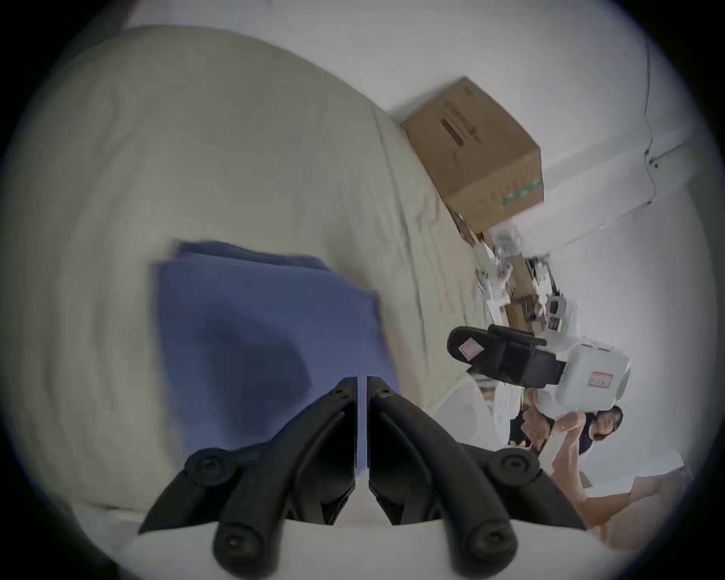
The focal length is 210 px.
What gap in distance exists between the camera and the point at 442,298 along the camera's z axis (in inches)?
17.37

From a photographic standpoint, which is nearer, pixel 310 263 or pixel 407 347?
pixel 310 263

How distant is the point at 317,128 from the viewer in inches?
13.27

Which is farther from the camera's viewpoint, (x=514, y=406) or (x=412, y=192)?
(x=514, y=406)

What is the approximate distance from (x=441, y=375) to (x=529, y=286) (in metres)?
1.736

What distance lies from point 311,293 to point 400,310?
152 millimetres

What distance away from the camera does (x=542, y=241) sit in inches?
89.71

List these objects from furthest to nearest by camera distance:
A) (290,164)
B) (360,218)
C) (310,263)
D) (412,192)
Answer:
(412,192) > (360,218) > (290,164) > (310,263)

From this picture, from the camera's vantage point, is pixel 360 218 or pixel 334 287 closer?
pixel 334 287

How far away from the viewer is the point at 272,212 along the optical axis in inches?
8.43

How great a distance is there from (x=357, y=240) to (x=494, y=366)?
236 mm

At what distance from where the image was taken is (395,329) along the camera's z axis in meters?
0.295

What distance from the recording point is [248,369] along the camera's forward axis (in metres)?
0.147

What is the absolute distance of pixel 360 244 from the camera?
11.90 inches

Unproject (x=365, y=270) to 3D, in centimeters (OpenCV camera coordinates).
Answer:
(0.3, -2.8, 29.0)

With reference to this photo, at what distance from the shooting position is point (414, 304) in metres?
0.350

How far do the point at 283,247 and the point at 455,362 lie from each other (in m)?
0.382

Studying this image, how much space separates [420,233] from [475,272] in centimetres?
42.0

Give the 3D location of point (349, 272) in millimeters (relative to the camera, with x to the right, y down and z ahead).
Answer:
(-17, -23, 268)

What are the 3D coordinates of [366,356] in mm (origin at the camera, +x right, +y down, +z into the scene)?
(4, 75, 238)

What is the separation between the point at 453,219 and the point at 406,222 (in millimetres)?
490

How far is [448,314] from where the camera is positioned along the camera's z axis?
442 millimetres

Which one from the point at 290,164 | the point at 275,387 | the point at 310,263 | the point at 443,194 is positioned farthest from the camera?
the point at 443,194
